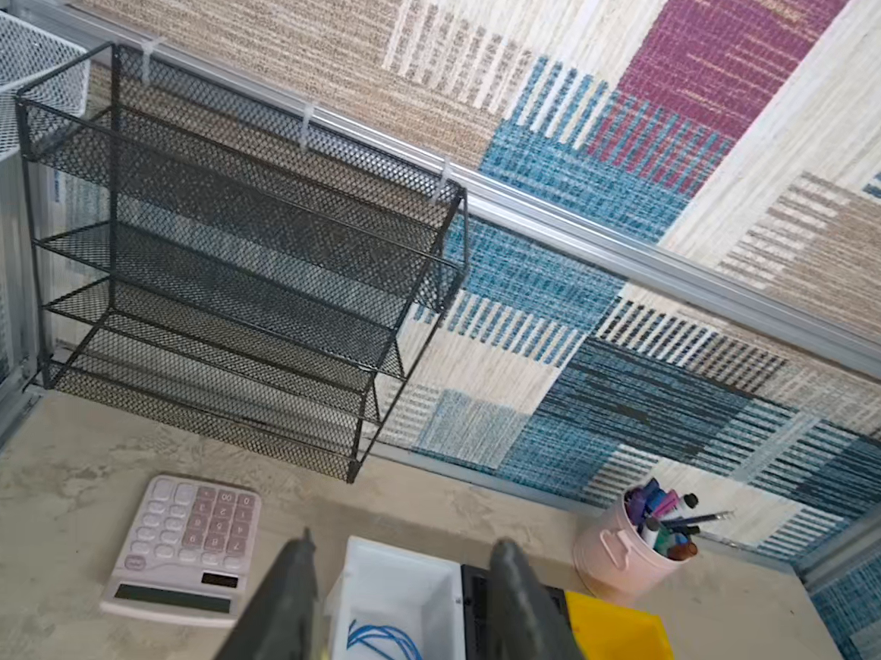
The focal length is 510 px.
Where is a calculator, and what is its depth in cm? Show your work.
Pixel: (181, 569)
Opposite edges: (169, 622), (194, 480)
Span in the image = √((194 − 169)² + (622 − 480)²) = 144 px
Actual span ≈ 13.7 cm
Depth = focal length × actual span / span in the image = 510 × 13.7 / 144 = 48.5 cm
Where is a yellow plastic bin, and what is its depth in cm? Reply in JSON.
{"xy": [621, 636], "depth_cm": 57.0}
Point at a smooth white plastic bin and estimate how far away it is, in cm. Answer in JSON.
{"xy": [398, 588], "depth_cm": 52.7}
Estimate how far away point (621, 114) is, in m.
0.472
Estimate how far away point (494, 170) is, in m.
0.511
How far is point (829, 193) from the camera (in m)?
0.503
